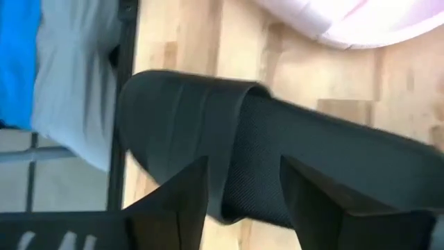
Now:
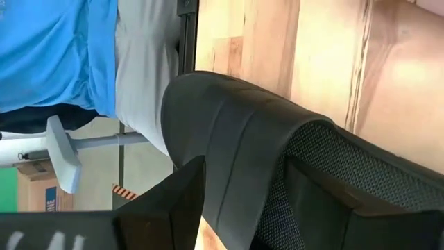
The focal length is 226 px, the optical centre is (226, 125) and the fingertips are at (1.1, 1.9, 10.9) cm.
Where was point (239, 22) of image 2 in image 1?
[174, 29]
